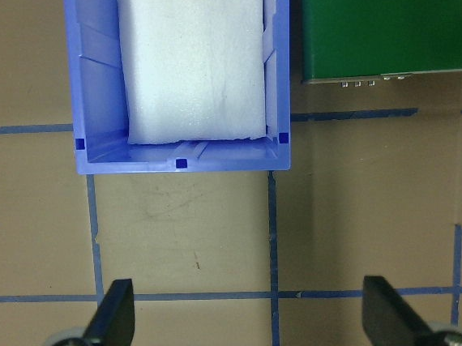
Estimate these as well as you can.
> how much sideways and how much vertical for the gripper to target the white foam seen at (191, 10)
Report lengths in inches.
1.7 in left / 7.5 in up
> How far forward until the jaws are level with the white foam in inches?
11.6 in
